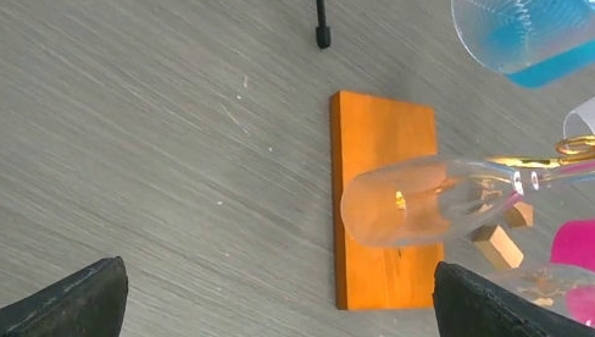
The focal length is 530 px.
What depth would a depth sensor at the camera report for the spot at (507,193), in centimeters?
It's 26.0 cm away.
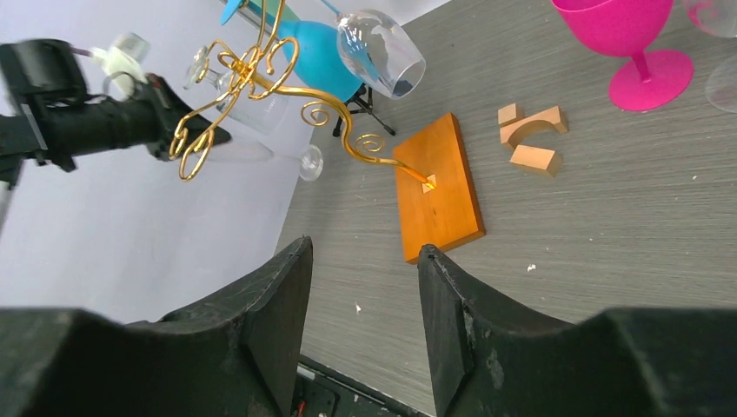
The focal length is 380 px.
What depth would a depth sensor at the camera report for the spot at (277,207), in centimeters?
It's 94.2 cm away.
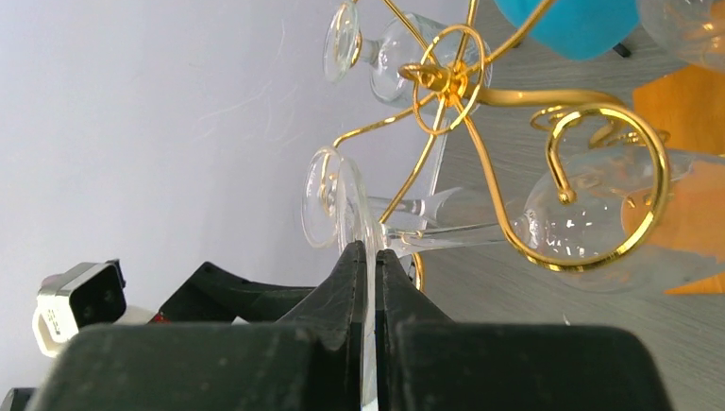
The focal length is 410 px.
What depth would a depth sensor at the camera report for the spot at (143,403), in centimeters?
It's 3.1 cm away.
